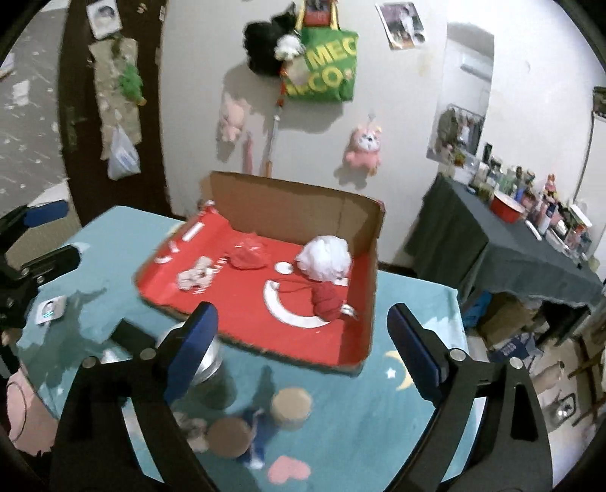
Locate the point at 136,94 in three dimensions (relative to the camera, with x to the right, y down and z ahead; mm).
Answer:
(-974, -871, 922)

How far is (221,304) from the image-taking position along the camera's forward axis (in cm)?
34.6

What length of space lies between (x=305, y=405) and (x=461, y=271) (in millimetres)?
737

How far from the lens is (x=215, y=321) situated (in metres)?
0.103

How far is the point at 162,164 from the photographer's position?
1474mm

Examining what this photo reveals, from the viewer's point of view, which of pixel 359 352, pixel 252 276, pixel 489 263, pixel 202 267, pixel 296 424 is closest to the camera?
pixel 296 424

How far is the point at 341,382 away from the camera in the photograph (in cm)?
26.6

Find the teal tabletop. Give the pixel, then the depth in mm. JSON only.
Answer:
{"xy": [341, 428], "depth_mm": 212}

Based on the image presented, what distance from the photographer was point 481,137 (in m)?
0.876

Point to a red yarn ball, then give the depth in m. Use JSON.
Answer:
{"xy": [328, 301], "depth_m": 0.341}

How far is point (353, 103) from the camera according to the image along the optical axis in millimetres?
1004

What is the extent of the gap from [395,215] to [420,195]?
0.639 ft

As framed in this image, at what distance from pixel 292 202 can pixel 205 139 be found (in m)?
1.212

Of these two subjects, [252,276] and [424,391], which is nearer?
[424,391]

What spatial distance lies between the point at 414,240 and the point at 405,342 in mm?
1336

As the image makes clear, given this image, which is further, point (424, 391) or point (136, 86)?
point (136, 86)

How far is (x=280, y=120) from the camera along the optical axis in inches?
45.26

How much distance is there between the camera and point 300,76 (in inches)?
32.99

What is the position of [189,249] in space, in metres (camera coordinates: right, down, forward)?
(-0.211, 0.016, 0.409)
